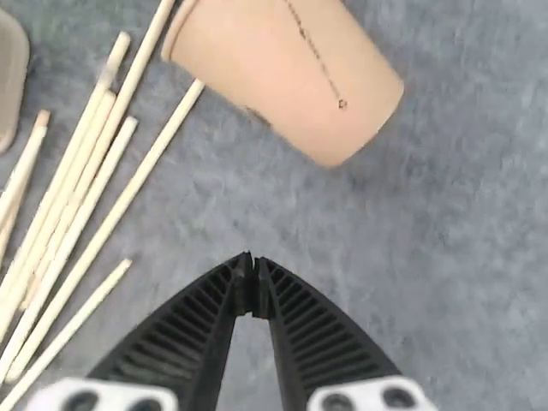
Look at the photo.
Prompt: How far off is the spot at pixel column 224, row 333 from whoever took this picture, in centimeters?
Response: I'd say 10.5 centimeters.

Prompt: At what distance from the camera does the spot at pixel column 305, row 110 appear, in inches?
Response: Roughly 6.2 inches from the viewpoint.

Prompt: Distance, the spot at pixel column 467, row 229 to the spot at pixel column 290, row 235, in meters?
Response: Roughly 0.102 meters.

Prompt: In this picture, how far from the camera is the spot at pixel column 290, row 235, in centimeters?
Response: 21.3 centimeters, roughly.

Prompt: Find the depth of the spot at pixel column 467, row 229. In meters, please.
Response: 0.223 meters, roughly.

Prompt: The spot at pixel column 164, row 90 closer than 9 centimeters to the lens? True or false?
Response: False.

